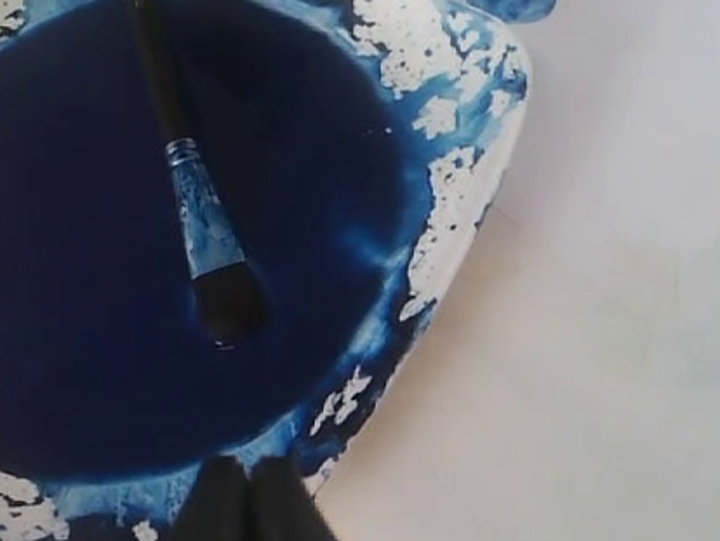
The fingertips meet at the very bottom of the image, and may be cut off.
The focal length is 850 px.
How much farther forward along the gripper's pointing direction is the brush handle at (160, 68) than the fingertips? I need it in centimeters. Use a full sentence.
The forward offset of the brush handle at (160, 68) from the gripper's fingertips along the tool axis is 23.4cm.

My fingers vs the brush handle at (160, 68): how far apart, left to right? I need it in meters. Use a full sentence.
The lateral shift required before the jaws line up with the brush handle at (160, 68) is 0.031m to the left.

